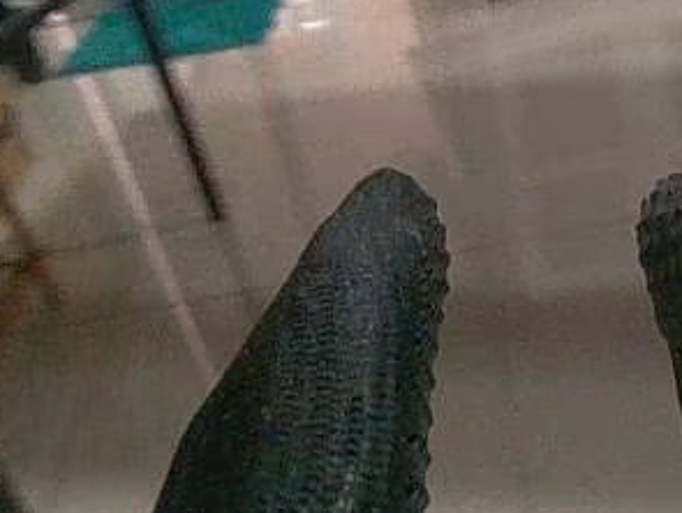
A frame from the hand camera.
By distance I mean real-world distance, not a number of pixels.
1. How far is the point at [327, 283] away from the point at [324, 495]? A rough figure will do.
approx. 2 centimeters
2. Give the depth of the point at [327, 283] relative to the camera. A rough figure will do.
approx. 8 centimeters
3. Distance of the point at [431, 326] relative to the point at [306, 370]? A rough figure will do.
approx. 2 centimeters
